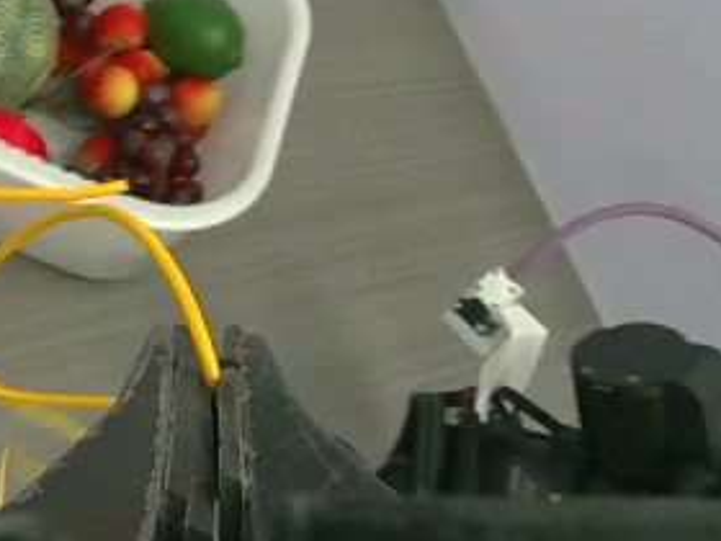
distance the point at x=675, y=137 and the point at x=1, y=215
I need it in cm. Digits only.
58.7
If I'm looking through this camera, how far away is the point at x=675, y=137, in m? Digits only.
0.917
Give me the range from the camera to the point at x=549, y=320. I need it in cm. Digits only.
92.5
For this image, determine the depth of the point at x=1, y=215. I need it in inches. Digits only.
24.4
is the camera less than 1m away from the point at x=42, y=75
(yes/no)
yes
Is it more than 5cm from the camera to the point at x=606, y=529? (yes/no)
no
